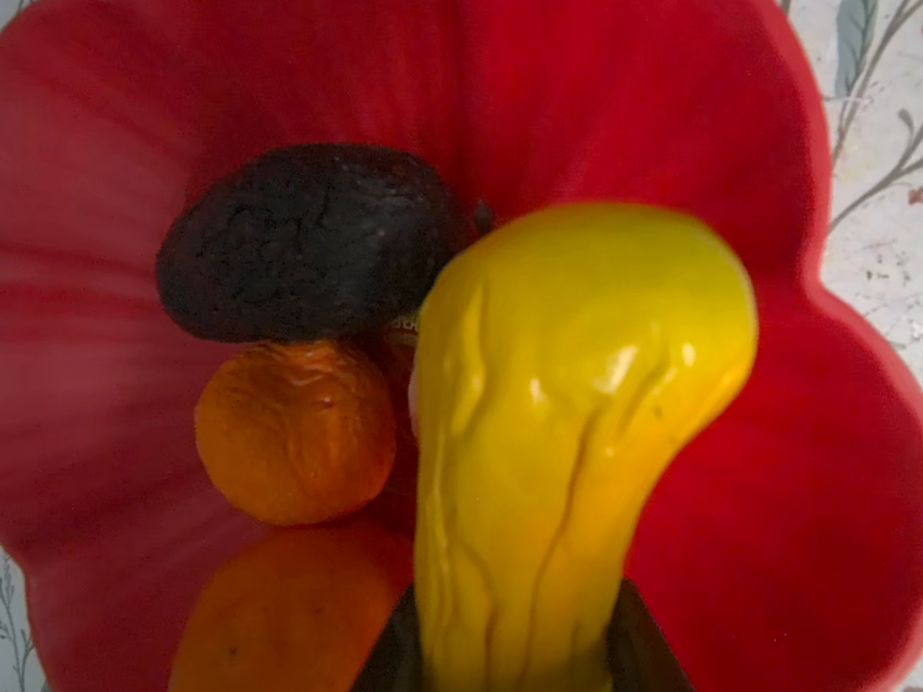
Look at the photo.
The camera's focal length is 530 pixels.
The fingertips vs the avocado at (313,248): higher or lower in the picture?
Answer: The fingertips are lower in the picture.
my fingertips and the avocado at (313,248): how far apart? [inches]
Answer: I'd put it at 3.2 in.
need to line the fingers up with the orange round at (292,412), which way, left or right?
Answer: It's left for the orange round at (292,412).
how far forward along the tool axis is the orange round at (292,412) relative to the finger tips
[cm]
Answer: It's 4.8 cm.
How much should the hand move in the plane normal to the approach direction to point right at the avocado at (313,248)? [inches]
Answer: It's 1.7 in to the left and 1.8 in up.
